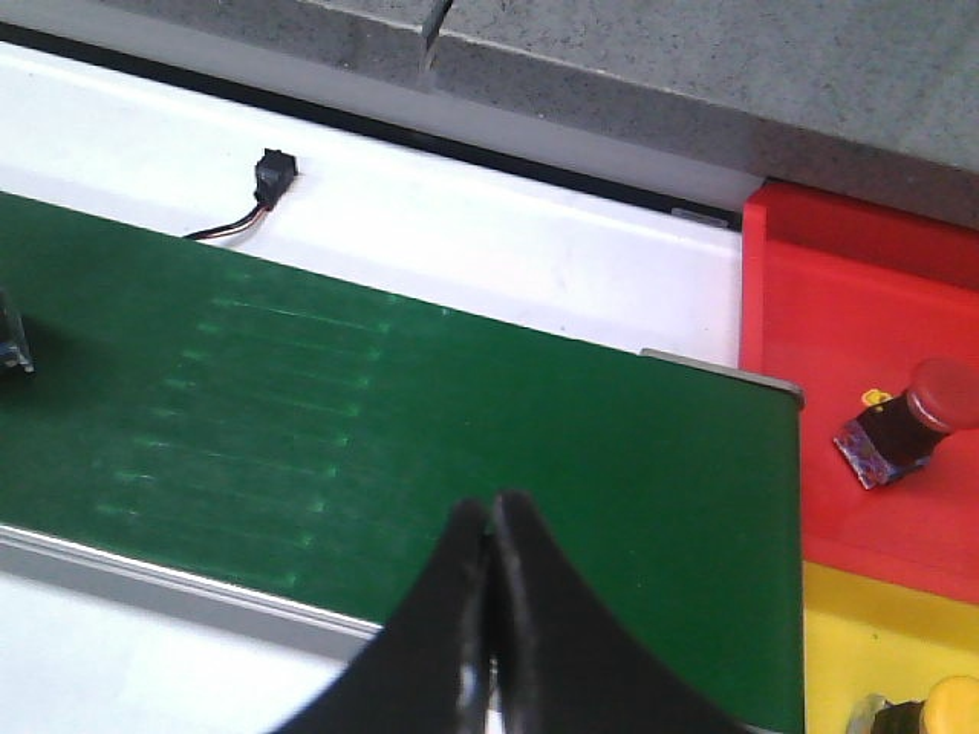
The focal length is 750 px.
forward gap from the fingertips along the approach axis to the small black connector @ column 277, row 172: 381 mm
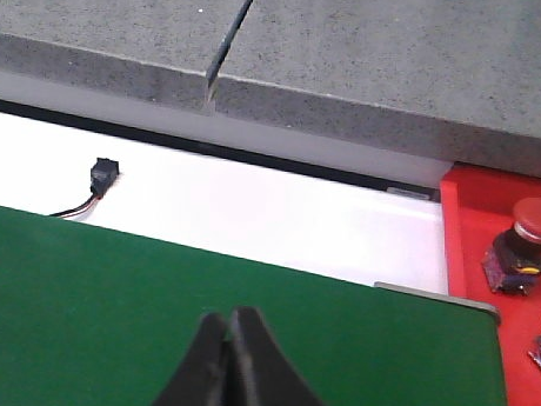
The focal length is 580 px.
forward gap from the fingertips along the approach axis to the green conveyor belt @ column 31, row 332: 182 mm
